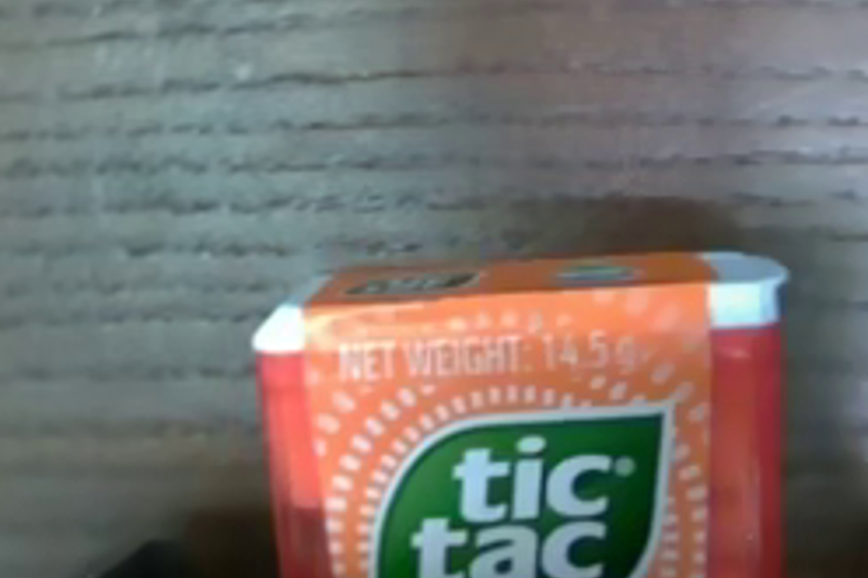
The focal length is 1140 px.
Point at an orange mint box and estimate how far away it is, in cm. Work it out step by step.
Position in the image: (523, 408)
Endpoints: (278, 539), (778, 539)
Span in pixels = 778 - 278 = 500 px
Physical span: about 3.7 cm
Depth = focal length * physical span / span in pixels = 1140 * 3.7 / 500 = 8.4 cm
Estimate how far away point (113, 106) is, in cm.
9.8
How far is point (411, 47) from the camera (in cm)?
9.7
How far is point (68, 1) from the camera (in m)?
0.097
